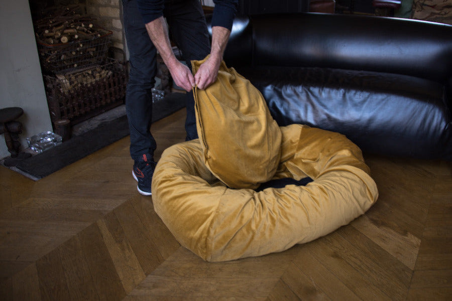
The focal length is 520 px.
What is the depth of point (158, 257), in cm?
192.4
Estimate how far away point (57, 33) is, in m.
2.74
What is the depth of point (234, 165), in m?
2.05
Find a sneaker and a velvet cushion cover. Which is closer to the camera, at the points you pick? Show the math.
Sneaker: at (144, 173), depth ≈ 226.7 cm
Velvet cushion cover: at (266, 208), depth ≈ 188.7 cm
Depths: 188.7 < 226.7
Closer to the camera: velvet cushion cover
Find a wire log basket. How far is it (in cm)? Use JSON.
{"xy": [86, 92], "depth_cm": 293.8}
